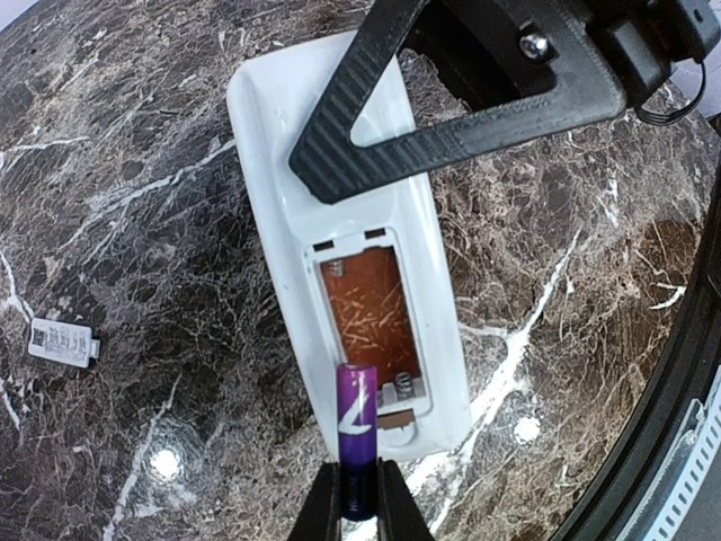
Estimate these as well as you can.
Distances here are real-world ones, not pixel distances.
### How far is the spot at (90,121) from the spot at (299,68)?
0.238 meters

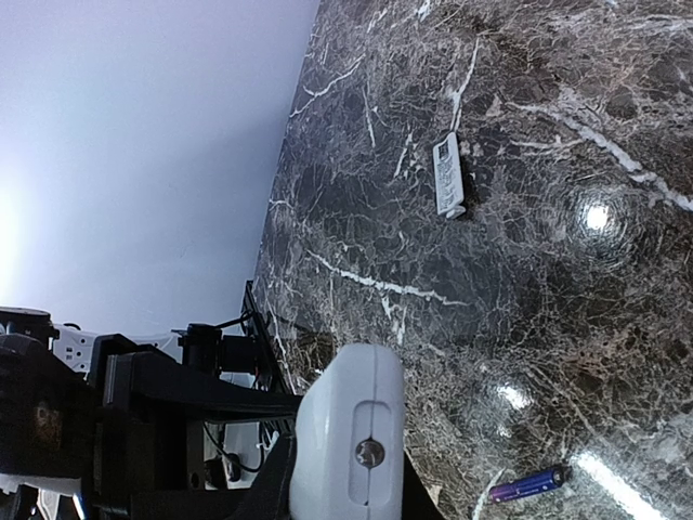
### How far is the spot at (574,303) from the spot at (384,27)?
0.335 meters

